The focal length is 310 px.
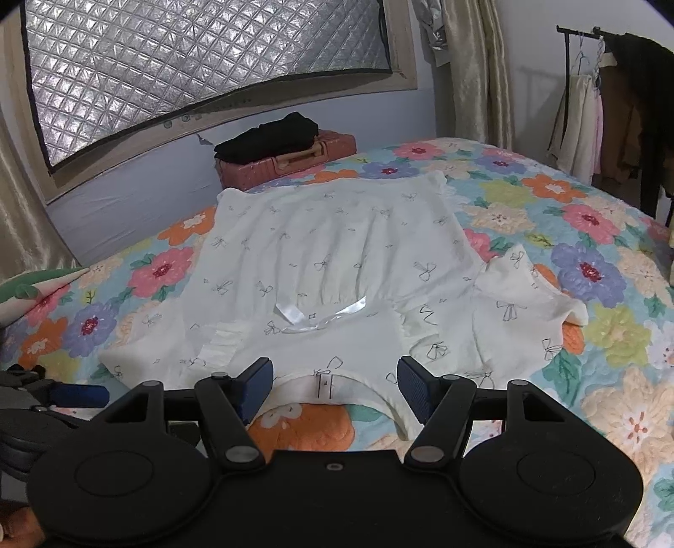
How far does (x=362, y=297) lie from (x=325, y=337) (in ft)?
0.288

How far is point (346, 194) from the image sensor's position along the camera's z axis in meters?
0.658

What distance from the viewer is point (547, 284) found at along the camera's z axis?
0.379 m

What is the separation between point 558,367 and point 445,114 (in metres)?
1.540

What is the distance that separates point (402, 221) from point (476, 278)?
19.2cm

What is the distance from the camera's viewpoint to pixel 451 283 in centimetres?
39.6

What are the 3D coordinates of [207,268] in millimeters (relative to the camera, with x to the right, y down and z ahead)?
(-222, -49, 529)

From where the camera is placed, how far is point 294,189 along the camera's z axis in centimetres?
73.7

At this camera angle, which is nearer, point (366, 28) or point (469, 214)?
point (469, 214)

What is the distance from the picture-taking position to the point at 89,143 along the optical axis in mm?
699

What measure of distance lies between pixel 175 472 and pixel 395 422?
249mm

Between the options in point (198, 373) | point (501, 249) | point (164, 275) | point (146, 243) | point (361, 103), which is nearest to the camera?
point (198, 373)

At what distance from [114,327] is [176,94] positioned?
2.717 feet

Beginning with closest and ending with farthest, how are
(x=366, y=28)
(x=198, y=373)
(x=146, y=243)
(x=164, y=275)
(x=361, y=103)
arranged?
1. (x=198, y=373)
2. (x=164, y=275)
3. (x=146, y=243)
4. (x=366, y=28)
5. (x=361, y=103)

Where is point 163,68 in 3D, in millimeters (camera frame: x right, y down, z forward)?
(-561, -756, 733)

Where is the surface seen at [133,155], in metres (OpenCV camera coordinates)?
(-0.686, -0.485, 0.854)

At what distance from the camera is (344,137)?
3.097ft

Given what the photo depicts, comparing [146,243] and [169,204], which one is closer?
[146,243]

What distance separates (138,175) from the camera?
90.5 centimetres

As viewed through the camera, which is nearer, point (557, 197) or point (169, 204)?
point (557, 197)

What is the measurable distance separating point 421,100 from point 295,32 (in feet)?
2.598

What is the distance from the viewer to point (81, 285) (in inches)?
22.95

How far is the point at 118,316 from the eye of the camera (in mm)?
474
